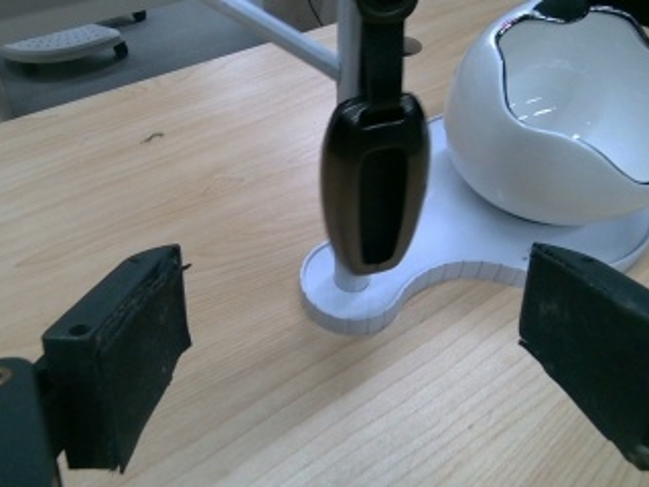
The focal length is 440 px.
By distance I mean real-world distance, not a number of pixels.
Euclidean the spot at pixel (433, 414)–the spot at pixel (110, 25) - 214.6 cm
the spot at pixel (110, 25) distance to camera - 183.5 cm
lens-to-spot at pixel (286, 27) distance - 14.0 cm
